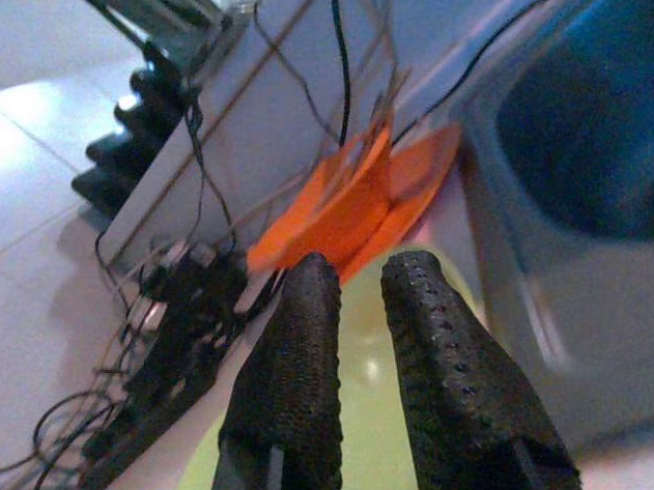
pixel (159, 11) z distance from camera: 0.439 m
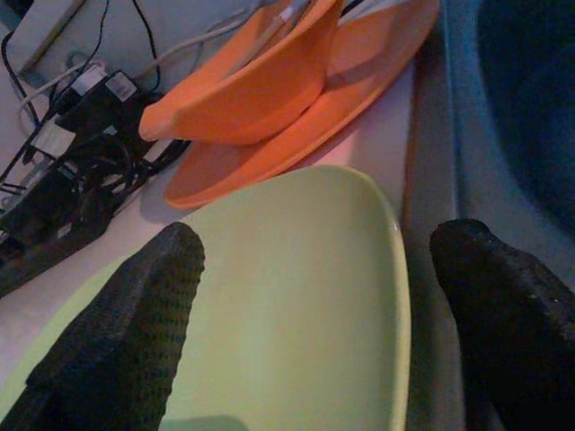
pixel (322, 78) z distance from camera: 0.248 m
